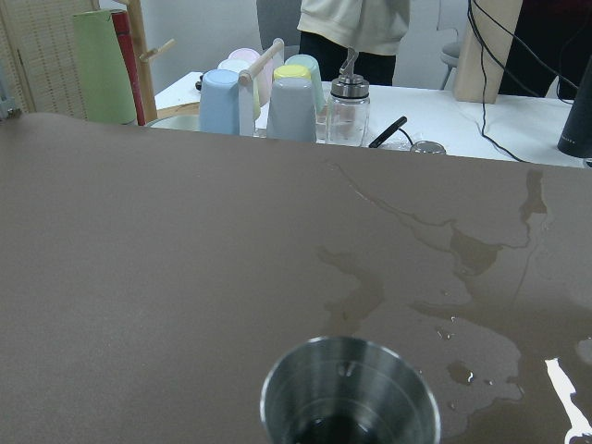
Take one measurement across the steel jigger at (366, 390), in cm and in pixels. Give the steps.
True size ≈ 4.6 cm
Opposite edges: (261, 390), (430, 390)
Size in the image = 430 - 261 = 169 px
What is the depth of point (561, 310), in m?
0.312
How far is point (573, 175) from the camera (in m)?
0.501
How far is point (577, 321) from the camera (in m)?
0.303
